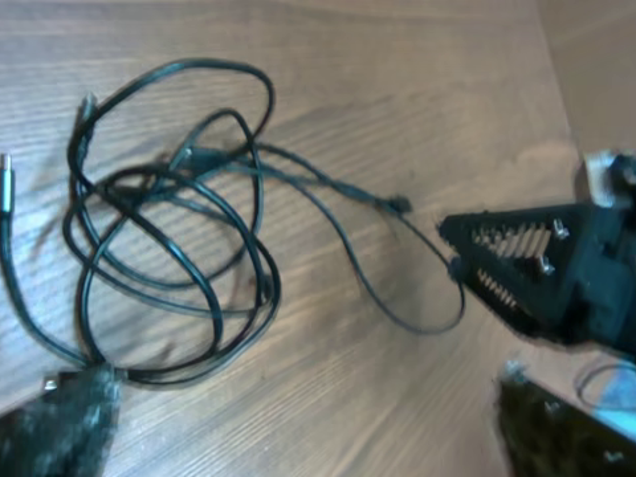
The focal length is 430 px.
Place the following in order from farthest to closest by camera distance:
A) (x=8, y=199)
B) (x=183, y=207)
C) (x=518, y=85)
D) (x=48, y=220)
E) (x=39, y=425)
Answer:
(x=518, y=85) → (x=183, y=207) → (x=48, y=220) → (x=8, y=199) → (x=39, y=425)

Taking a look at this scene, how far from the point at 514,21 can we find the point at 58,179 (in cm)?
71.9

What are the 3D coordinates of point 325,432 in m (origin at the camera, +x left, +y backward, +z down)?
(-0.006, -0.350, 0.158)

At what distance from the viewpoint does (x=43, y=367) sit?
234 millimetres

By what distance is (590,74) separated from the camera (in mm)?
747

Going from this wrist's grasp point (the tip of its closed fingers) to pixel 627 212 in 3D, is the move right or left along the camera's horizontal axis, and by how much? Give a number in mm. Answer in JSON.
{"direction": "right", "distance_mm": 195}

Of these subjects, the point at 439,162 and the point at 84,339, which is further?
the point at 439,162

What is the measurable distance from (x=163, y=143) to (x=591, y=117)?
30.30 inches

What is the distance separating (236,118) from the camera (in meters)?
0.335

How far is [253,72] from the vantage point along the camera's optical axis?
35.2 cm

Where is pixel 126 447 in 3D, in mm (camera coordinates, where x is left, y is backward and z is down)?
(115, -255, 125)

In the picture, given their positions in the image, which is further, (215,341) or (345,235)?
(345,235)

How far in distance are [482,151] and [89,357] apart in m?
0.511

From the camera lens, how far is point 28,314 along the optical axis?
0.763 ft

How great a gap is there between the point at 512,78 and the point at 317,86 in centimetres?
41.0

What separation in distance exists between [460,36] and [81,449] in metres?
0.629

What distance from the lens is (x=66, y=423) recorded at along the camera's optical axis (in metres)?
0.075

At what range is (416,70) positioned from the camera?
499mm

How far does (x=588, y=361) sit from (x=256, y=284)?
63.4 centimetres

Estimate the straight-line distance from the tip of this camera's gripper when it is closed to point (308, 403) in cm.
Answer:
26.6

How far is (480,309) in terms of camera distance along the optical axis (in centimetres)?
51.7

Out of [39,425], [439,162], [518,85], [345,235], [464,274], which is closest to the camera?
[39,425]

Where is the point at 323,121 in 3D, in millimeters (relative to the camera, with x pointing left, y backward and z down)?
(-5, -396, -107)

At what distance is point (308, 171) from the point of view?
374mm

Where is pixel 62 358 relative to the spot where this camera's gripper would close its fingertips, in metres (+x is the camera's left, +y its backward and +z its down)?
(0.143, -0.146, 0.034)

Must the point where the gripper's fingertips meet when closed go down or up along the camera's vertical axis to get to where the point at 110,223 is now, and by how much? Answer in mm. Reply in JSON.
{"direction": "up", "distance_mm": 43}

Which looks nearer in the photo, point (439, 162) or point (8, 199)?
point (8, 199)
